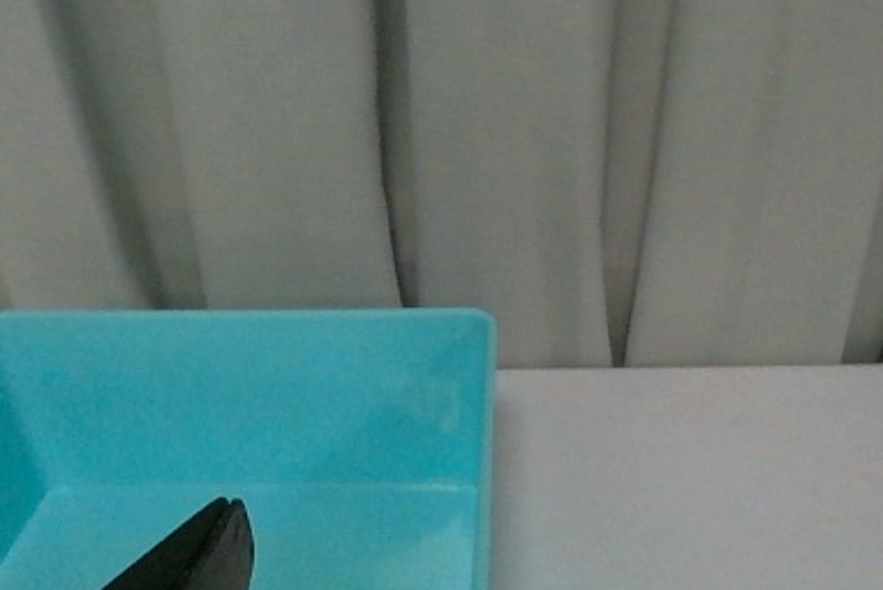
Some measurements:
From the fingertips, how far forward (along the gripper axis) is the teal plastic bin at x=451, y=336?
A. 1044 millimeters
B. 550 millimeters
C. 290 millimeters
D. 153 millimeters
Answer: C
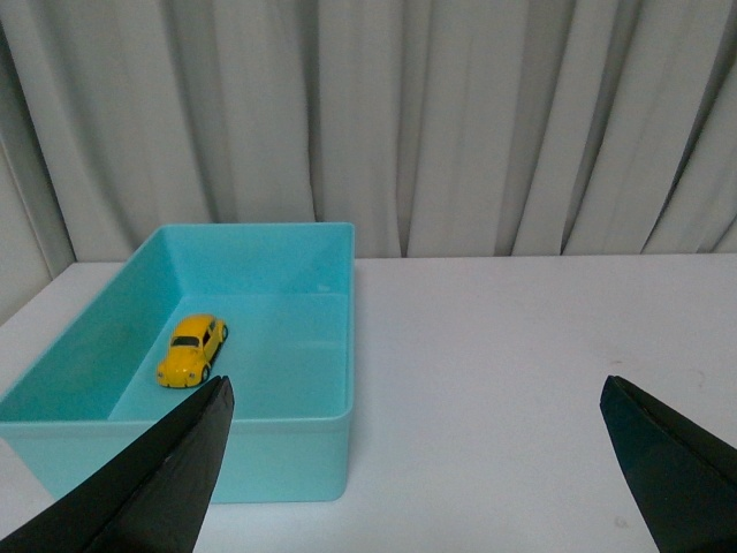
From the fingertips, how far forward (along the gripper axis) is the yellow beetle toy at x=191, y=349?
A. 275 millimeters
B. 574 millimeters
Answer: A
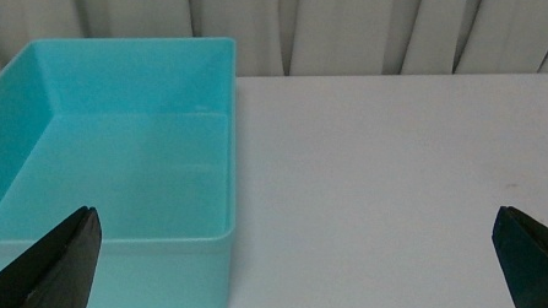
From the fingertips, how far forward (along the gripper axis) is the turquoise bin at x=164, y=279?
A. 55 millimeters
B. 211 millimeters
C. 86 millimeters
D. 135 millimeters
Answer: D
